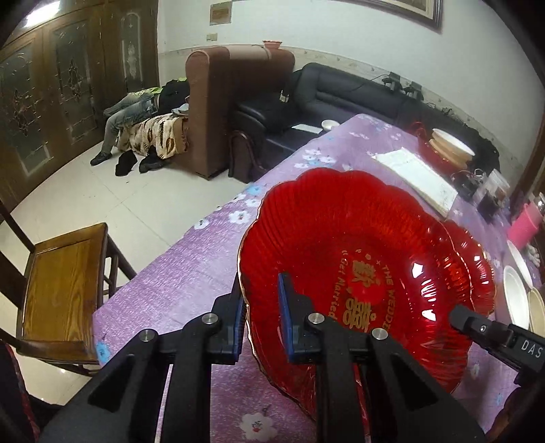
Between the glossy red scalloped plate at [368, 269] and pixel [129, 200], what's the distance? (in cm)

153.0 cm

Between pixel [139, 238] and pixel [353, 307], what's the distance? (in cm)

123.0 cm

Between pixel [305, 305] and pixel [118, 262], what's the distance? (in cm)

73.2 cm

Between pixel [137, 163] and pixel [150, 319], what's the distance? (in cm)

188.7 cm

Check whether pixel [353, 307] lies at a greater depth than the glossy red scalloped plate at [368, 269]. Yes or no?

no

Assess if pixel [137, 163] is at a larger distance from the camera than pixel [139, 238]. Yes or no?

yes

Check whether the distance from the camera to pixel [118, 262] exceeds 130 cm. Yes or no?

no

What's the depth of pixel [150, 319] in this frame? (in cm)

13.1 cm

